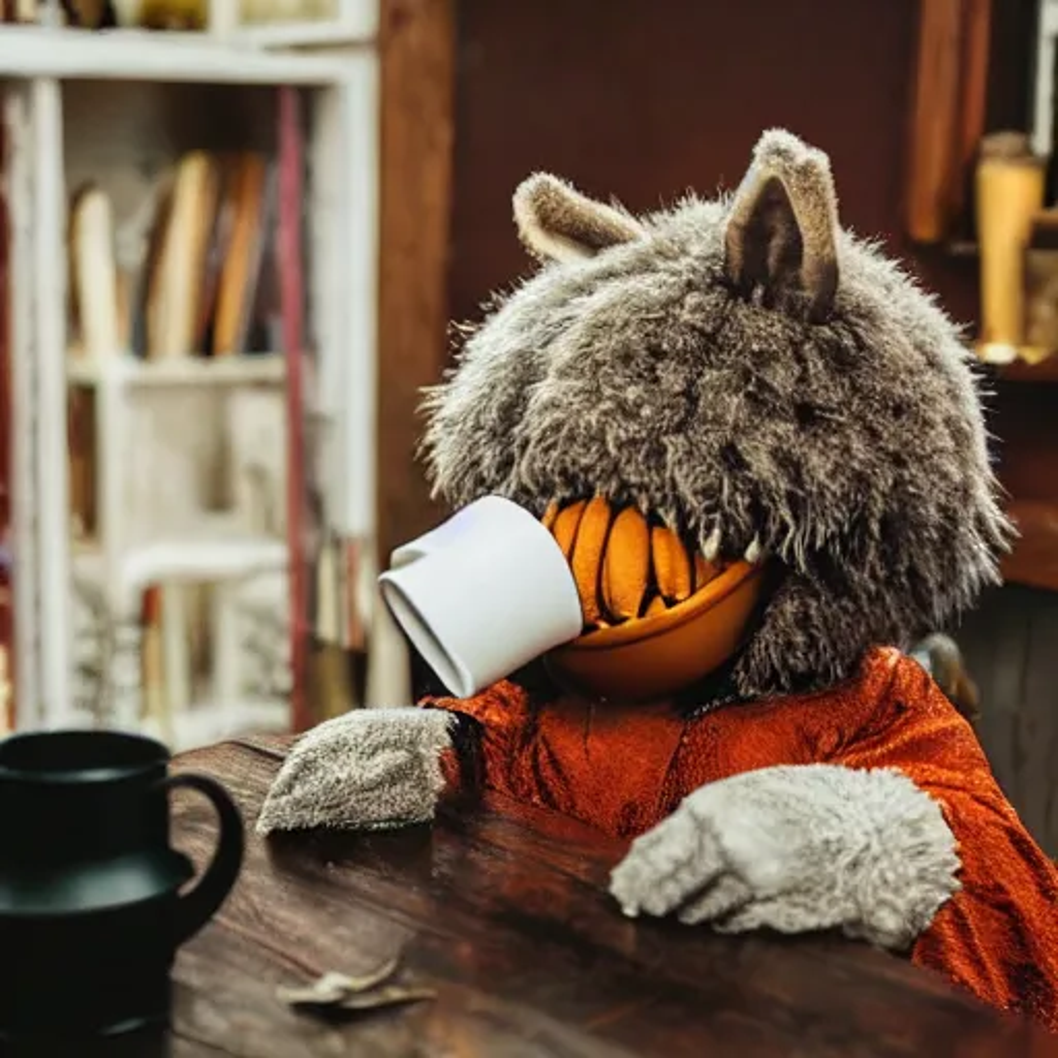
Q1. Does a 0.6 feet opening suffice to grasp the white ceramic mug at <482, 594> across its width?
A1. Yes

